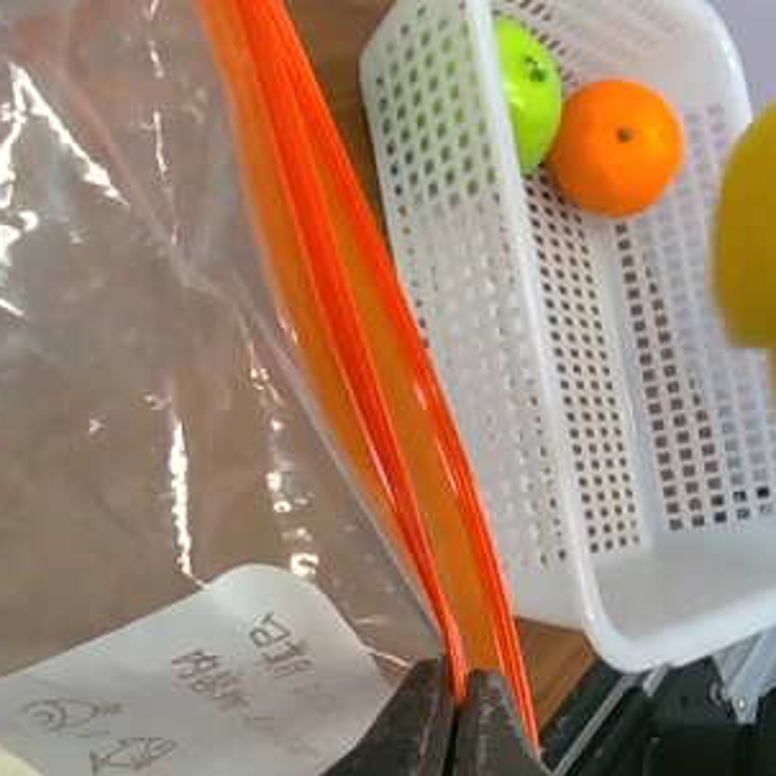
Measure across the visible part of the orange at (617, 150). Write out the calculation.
Physical size ≈ 7.1 cm
Edges: (597, 211), (639, 85)
Apparent size = sqrt((639 - 597)^2 + (211 - 85)^2) = 133 px
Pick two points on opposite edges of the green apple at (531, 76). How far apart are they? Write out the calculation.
Physical size ≈ 5.7 cm
Edges: (523, 30), (545, 156)
Apparent size = sqrt((545 - 523)^2 + (156 - 30)^2) = 128 px
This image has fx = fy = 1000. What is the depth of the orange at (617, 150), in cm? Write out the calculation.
Depth = focal length * physical size / apparent size = 1000 * 7.1 / 133 = 53.4 cm
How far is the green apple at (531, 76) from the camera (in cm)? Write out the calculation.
Depth = focal length * physical size / apparent size = 1000 * 5.7 / 128 = 44.5 cm
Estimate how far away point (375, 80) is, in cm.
46.7
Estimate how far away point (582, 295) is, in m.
0.603
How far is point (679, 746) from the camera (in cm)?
56.1
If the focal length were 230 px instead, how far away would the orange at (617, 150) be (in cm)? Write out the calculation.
Depth = focal length * physical size / apparent size = 230 * 7.1 / 133 = 12.3 cm
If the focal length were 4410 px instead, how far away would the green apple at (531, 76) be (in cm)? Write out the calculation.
Depth = focal length * physical size / apparent size = 4410 * 5.7 / 128 = 196.4 cm
